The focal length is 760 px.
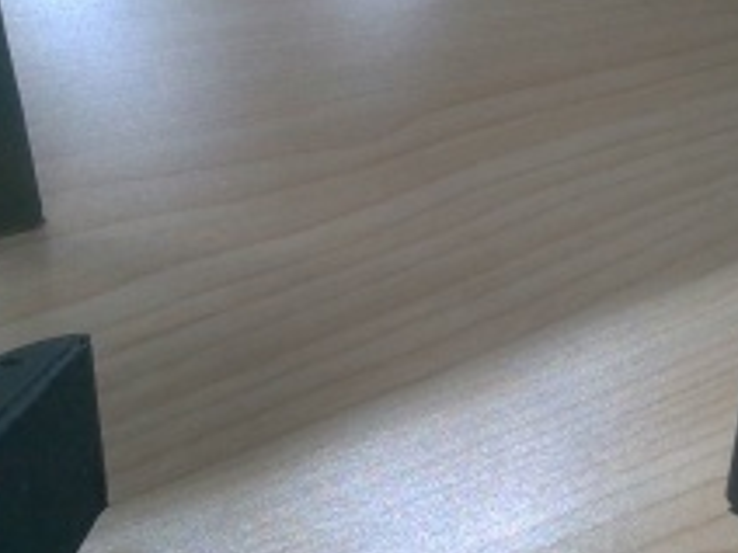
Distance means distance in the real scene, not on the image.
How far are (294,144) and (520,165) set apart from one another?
0.057m

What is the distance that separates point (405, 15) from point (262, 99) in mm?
66

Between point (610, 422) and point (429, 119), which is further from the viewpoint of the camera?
point (429, 119)

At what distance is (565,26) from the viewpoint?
0.249m

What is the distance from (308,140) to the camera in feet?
0.615

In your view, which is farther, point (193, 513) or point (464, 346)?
point (464, 346)

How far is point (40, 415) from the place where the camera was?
0.252 feet

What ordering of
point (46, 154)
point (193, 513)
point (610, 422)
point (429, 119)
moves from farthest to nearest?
point (429, 119) > point (46, 154) > point (610, 422) > point (193, 513)

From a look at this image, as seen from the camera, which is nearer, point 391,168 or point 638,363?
point 638,363

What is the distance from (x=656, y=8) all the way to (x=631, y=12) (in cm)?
1.1

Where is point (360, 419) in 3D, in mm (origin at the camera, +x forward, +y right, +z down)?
(134, -2, 26)

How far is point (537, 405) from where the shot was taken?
0.142m

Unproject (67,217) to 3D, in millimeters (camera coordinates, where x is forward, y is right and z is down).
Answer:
(157, -63, -12)

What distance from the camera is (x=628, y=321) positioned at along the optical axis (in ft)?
0.531

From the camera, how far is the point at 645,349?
15.7cm

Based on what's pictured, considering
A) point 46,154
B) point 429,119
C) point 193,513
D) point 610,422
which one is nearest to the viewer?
point 193,513

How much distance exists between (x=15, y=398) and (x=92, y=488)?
0.028m

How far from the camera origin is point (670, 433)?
0.469 ft

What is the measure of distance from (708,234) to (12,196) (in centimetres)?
15.7

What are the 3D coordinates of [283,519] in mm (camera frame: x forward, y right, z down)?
(118, -14, 39)

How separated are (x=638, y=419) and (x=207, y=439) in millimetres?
81

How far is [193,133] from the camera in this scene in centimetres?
18.2

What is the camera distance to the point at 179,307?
14.5 cm
